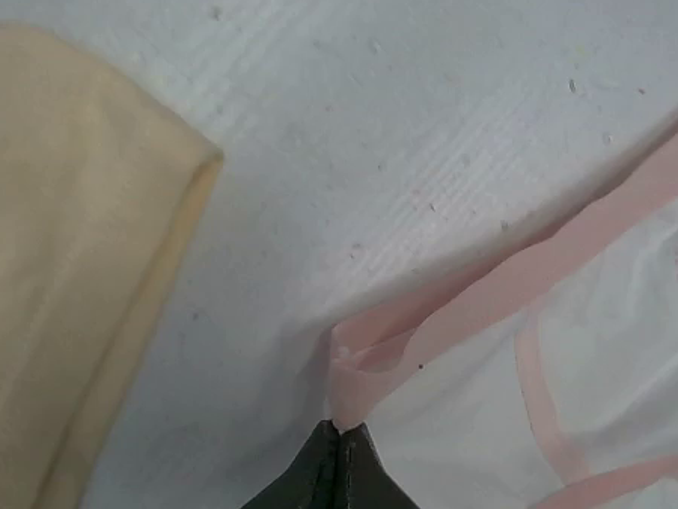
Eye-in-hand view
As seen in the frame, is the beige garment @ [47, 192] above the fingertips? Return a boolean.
true
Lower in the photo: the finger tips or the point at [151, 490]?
the point at [151, 490]
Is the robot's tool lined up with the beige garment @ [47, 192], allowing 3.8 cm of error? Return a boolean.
false
